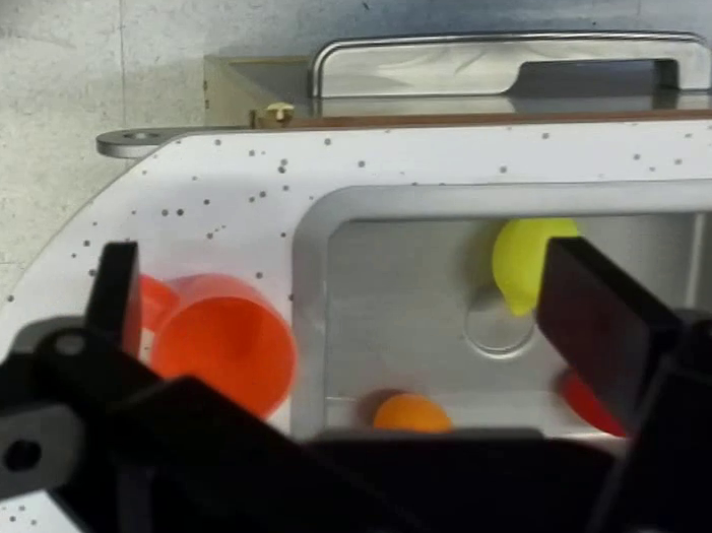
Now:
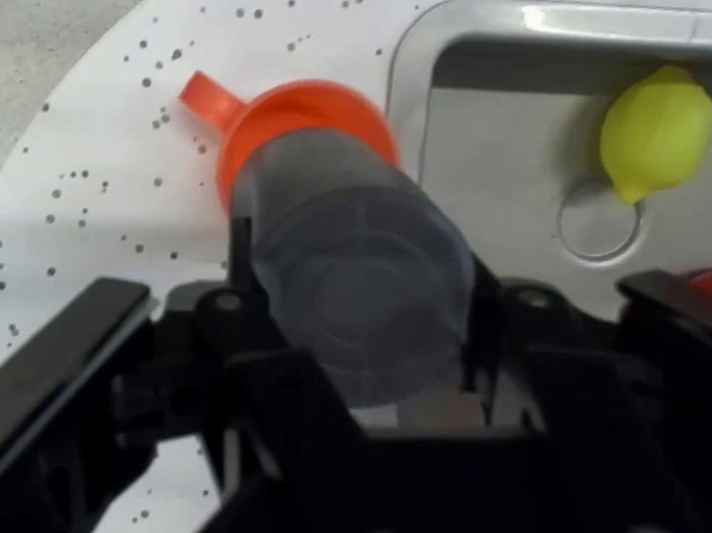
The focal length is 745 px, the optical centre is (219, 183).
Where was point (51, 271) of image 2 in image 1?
hidden
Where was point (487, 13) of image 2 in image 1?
[369, 199]
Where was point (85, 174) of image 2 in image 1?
hidden
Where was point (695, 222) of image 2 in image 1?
hidden
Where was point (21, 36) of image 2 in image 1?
[1, 103]
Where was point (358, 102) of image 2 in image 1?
[257, 306]
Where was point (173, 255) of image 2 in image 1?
hidden
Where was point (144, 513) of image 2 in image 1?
out of view
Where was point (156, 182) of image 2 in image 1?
hidden
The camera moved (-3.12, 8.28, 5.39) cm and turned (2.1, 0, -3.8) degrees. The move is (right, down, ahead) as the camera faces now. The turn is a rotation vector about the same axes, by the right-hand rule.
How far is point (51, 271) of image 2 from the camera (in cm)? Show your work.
In image 1: hidden, so can't triangulate
Depth ~ 27.7 cm
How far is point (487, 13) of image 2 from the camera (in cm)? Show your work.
In image 1: (369, 199)
Lens distortion: small
With the camera's turn undone = (369, 199) rotated by (-2.1, 0, 3.8) degrees = (367, 236)
Disparity in y = 236 - 13 = 223 px
Pixels from centre = 236 - 183 = 53 px
Depth = (focal length * move down - pixels from centre * move ahead) / disparity = (745 * 8.28 - 53 * 5.39) / 223 = (6168.6 - 285.67) / 223 = 5882.93 / 223 = 26.4 cm
